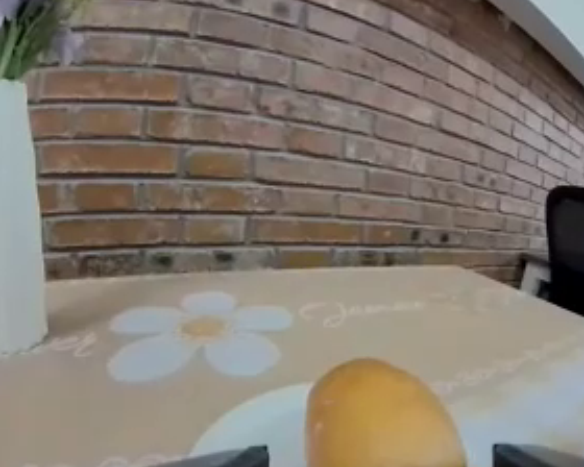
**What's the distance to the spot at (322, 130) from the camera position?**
63.5 centimetres.

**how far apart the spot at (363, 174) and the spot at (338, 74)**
21.3 centimetres.

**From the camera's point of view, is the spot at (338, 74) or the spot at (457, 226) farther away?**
The spot at (457, 226).

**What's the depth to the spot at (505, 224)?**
87.2 centimetres.

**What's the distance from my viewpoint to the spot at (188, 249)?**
59.8 centimetres.

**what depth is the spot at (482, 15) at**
68.8 centimetres.

